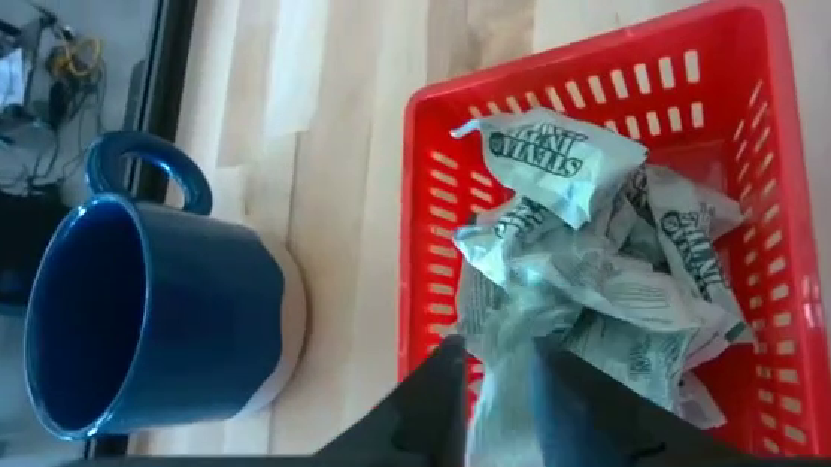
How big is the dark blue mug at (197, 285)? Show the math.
Actual span ≈ 12.4 cm
Edges: (33, 285), (300, 285)
Span in the image = 300 - 33 = 267 px
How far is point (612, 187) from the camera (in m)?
0.14
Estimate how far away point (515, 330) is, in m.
0.15
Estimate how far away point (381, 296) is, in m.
0.23
